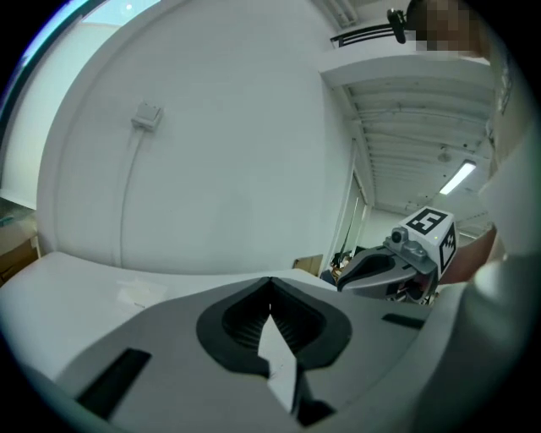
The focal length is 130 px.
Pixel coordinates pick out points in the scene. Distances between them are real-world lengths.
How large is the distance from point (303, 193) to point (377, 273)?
0.806 m

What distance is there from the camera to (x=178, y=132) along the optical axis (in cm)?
34.0

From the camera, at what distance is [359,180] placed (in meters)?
2.528

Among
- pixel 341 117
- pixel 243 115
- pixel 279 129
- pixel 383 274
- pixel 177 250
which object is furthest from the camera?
pixel 341 117

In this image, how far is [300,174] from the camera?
2.717ft

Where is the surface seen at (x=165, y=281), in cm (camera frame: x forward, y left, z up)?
(30.9, 33.1, -20.6)

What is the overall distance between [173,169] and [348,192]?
1.835 meters

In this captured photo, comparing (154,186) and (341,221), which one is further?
(341,221)

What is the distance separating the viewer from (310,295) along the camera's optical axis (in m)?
0.070

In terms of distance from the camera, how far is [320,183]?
1050 millimetres

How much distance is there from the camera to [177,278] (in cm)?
34.8

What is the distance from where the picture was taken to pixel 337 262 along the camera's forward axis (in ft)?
8.154

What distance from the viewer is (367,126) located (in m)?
1.380

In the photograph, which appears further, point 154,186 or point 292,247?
point 292,247

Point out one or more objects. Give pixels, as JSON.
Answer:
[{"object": "container", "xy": [139, 292]}]

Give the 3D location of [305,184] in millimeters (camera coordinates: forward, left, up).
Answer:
(894, -256, 227)

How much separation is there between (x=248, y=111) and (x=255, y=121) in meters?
0.057

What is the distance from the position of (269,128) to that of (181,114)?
41.3 centimetres
